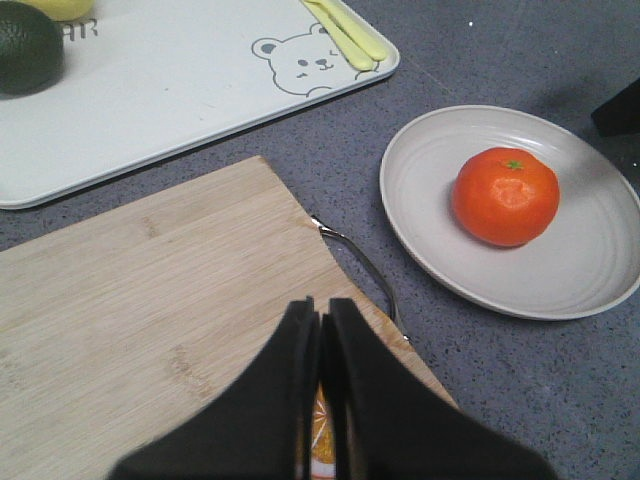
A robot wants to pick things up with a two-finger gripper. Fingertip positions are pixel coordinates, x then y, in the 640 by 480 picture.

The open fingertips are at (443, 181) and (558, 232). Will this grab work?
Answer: Yes

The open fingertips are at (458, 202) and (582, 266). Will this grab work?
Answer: No

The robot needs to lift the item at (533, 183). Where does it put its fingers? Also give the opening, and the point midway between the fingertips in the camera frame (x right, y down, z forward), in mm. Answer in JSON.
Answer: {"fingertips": [[445, 170], [560, 232]], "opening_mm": 90, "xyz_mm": [130, -13, 357]}

